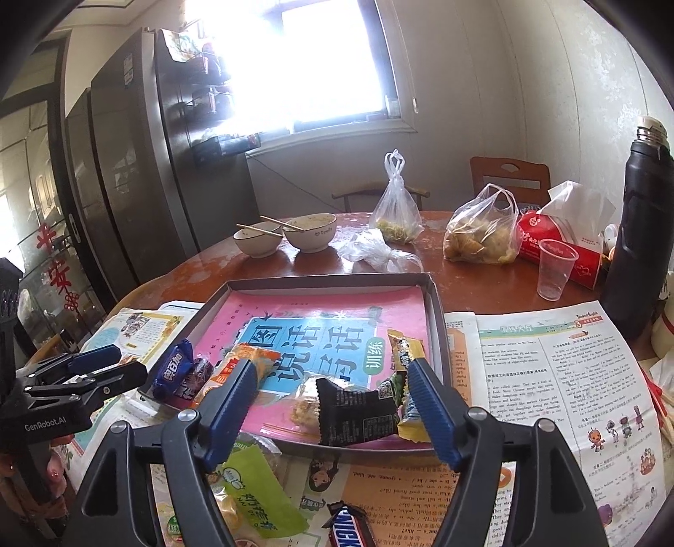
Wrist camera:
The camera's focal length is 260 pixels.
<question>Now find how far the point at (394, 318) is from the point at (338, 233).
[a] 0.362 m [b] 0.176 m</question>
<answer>[a] 0.362 m</answer>
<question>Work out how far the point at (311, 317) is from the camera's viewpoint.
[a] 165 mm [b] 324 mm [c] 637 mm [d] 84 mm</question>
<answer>[b] 324 mm</answer>
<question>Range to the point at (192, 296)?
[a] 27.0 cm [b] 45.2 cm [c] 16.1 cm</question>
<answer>[b] 45.2 cm</answer>
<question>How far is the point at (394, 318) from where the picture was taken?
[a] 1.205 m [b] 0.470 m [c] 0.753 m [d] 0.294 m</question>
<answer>[d] 0.294 m</answer>
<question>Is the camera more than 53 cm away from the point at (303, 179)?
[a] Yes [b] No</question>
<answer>[a] Yes</answer>
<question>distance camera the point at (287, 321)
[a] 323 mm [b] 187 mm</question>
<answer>[a] 323 mm</answer>
